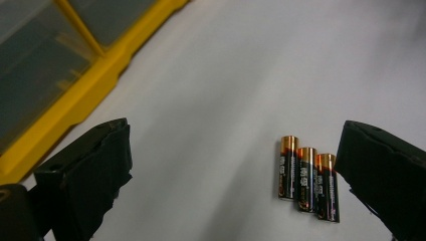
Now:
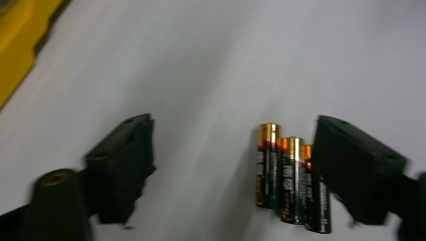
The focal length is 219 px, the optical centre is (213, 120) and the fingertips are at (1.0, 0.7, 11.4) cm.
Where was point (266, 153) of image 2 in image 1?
[287, 158]
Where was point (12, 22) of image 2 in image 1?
[111, 56]
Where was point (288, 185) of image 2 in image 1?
[304, 182]
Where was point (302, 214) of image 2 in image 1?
[316, 205]
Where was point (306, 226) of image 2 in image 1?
[318, 215]
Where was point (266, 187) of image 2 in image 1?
[287, 183]
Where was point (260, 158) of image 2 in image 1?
[282, 161]
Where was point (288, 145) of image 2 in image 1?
[304, 153]
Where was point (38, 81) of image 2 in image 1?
[117, 97]
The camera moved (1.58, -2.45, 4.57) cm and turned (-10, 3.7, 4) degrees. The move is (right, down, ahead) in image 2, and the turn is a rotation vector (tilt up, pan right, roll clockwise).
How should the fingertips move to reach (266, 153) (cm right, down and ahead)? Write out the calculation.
Same point in image 1: (287, 158)
Lens distortion: small
With the camera's turn undone = (287, 158) rotated by (10, -3.7, -4) degrees = (272, 114)
Disparity in y = 114 - 153 = -39 px
Pixels from centre = 114 - 120 = -6 px
Depth = (focal length * move down - pixels from centre * move ahead) / disparity = (219 * (-2.45) - (-6) * 4.57) / (-39) = (-536.55 - (-27.42)) / (-39) = -509.13 / (-39) = 13.1 cm
Right of the camera = (x - centre x) * depth / focal length = (266 - 213) * 13.1 / 219 = 3.2 cm
Down from the camera = (y - centre y) * depth / focal length = (153 - 120) * 13.1 / 219 = 2.0 cm
Offset = (right, down, depth) - fingertips = (3.2, 2.0, 13.1) - (1.0, 0.7, 11.4) = (2.2, 1.3, 1.7) cm
Between the fingers? maybe
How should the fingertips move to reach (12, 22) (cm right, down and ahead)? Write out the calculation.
Same point in image 1: (111, 56)
Lens distortion: small
With the camera's turn undone = (111, 56) rotated by (10, -3.7, -4) degrees = (79, 17)
Disparity in x = 79 - 12 = 67 px
Pixels from centre = 79 - 213 = -134 px
Depth = (focal length * move right - pixels from centre * move ahead) / disparity = (219 * 1.58 - (-134) * 4.57) / 67 = (346.02 - (-612.38)) / 67 = 958.4 / 67 = 14.3 cm
Right of the camera = (x - centre x) * depth / focal length = (12 - 213) * 14.3 / 219 = -13.1 cm
Down from the camera = (y - centre y) * depth / focal length = (22 - 120) * 14.3 / 219 = -6.4 cm
Offset = (right, down, depth) - fingertips = (-13.1, -6.4, 14.3) - (1.0, 0.7, 11.4) = (-14.1, -7.1, 2.9) cm
Between the fingers? no
